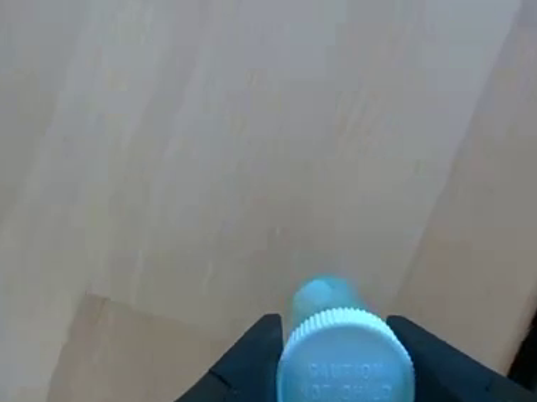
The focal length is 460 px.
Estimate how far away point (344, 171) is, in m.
0.147
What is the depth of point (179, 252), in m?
0.146
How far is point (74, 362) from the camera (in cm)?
14.9
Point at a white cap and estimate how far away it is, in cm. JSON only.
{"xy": [348, 387], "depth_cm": 8.1}
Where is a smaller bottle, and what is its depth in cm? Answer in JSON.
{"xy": [324, 296], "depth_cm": 14.1}
